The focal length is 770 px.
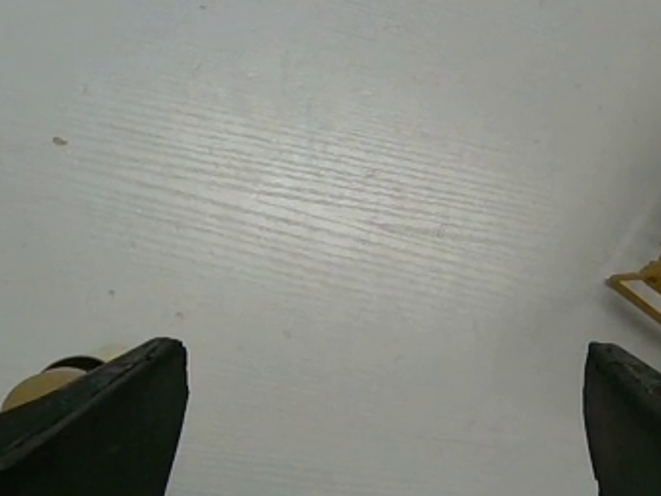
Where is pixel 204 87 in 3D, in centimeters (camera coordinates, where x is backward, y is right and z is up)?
(-40.9, -6.4, 8.3)

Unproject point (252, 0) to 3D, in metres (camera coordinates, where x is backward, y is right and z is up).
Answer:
(-0.419, -0.041, 0.131)

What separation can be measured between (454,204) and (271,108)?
110 mm

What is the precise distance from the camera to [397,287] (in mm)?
408

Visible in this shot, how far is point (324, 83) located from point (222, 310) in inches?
5.20

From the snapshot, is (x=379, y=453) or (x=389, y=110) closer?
(x=379, y=453)

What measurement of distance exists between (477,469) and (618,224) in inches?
6.32

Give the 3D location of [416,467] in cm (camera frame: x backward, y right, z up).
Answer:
(-39.6, 4.5, -11.5)

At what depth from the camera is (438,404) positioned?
402 mm

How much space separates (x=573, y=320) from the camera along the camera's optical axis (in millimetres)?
418

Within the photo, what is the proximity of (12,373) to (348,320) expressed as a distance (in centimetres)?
16.3

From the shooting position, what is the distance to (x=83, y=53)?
0.404m

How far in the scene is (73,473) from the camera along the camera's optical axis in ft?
0.341

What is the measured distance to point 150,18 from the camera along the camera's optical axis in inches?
16.15

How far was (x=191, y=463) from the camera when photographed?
1.256 ft

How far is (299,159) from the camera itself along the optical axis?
0.410 meters

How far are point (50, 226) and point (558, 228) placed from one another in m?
0.266

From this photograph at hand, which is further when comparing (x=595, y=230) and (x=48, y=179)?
(x=595, y=230)

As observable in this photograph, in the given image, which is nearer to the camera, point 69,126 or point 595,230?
point 69,126

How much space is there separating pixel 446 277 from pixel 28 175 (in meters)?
0.216

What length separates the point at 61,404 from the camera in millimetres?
109
